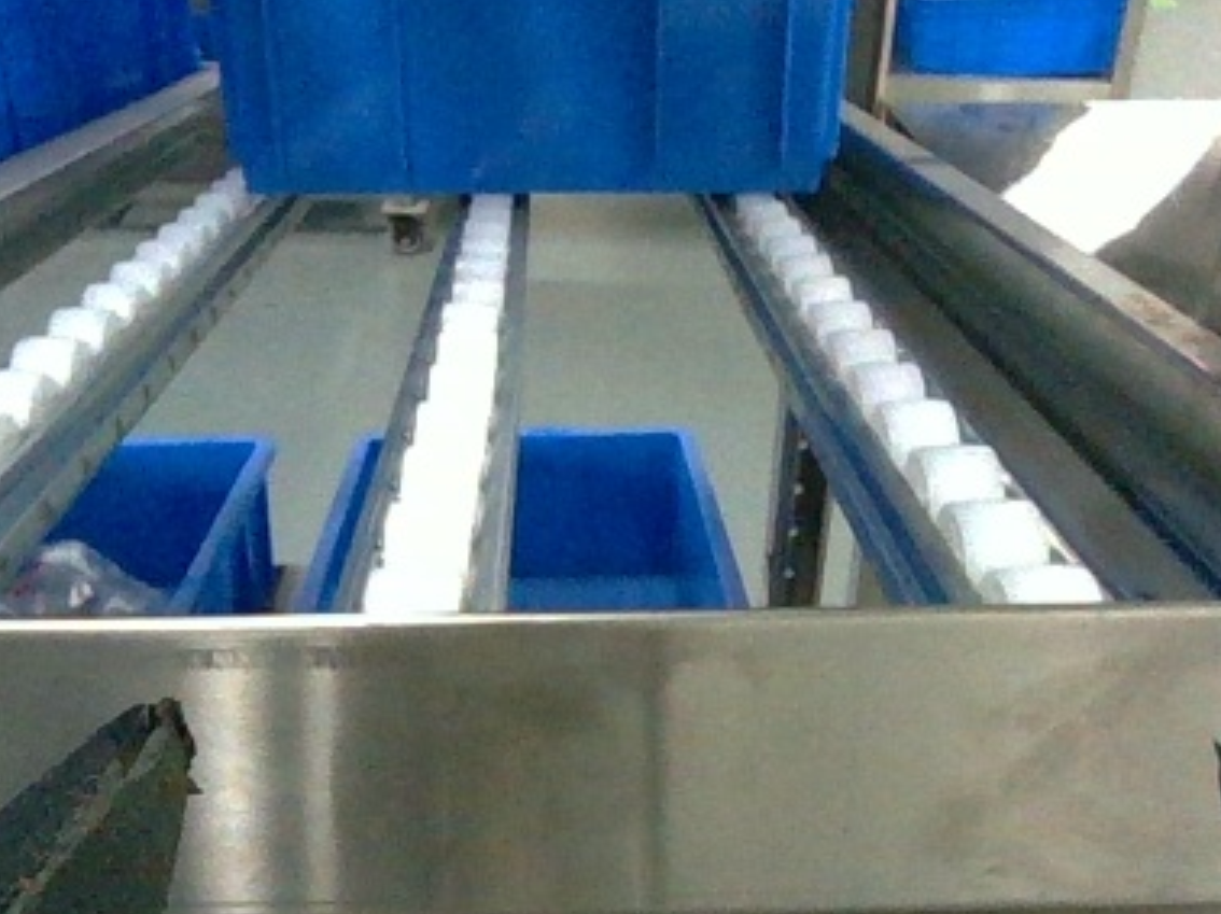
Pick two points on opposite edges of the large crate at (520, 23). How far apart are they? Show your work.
Actual size: about 31.4 cm
Edge pixels: (222, 25), (845, 21)
Apparent size = sqrt((845 - 222)^2 + (25 - 21)^2) = 623 px
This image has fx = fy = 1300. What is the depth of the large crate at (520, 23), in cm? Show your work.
Distance = focal length * actual size / apparent size = 1300 * 31.4 / 623 = 65.5 cm
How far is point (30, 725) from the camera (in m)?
0.24
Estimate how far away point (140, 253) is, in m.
0.60
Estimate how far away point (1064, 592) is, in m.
0.29
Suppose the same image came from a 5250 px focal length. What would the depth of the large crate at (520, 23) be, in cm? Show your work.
Distance = focal length * actual size / apparent size = 5250 * 31.4 / 623 = 264.6 cm
